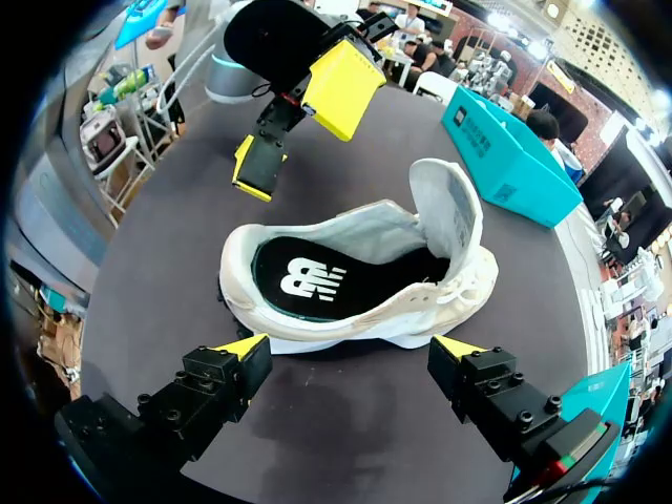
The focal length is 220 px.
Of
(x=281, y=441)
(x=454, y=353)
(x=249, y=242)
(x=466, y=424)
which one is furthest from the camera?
(x=466, y=424)

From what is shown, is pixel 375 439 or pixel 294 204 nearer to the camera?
pixel 375 439

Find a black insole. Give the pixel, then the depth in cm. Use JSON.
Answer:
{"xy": [362, 298], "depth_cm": 17.4}

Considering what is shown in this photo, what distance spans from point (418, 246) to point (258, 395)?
0.200 metres

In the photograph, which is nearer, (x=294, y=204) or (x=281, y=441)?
(x=281, y=441)

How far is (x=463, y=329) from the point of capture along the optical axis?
23.8 cm

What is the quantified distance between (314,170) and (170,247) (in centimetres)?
23.6

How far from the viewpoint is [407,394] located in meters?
0.191

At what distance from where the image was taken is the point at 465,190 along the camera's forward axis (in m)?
0.097

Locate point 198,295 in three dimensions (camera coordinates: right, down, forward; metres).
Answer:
(-0.165, 0.041, 0.197)

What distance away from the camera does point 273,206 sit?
0.270 meters

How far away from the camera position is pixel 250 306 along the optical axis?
0.117m

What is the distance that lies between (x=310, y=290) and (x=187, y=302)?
0.510ft

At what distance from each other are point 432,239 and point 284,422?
0.689ft

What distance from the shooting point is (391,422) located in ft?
0.571

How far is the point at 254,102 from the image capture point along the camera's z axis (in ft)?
1.380

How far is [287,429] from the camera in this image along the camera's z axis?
154mm

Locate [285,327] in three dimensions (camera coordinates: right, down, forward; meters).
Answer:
(-0.040, 0.042, 0.127)

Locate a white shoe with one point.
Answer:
(462, 289)
